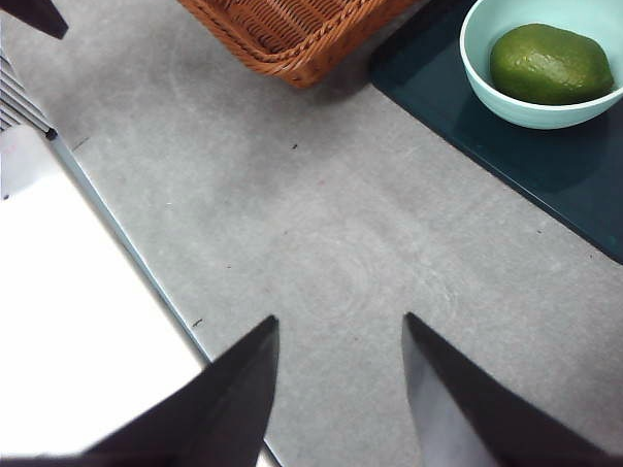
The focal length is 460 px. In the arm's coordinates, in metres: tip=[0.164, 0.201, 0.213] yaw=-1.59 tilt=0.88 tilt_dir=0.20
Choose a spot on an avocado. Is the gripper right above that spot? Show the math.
Avocado: pixel (549, 64)
Spot straight below the gripper: (415, 406)
Offset right in the picture ≈ 0.107 m
Offset up in the picture ≈ 0.199 m
Picture right, in the arm's axes = (cos(yaw), sin(yaw)) = (cos(-1.59), sin(-1.59)) = (-0.019, -1.000)
Picture up, in the arm's axes = (-sin(yaw), cos(yaw)) = (1.000, -0.019)
Move = offset right × picture right + offset up × picture up = 0.107 × (-0.019, -1.000) + 0.199 × (1.000, -0.019) = (0.197, -0.111) m
Target = tip + move = (0.164, 0.201) + (0.197, -0.111) = (0.361, 0.090) m
Distance to move = √(0.197² + (-0.111)²) = 0.226 m
Lined up (within 0.02 m)? 0.226 ≥ 0.02, so no
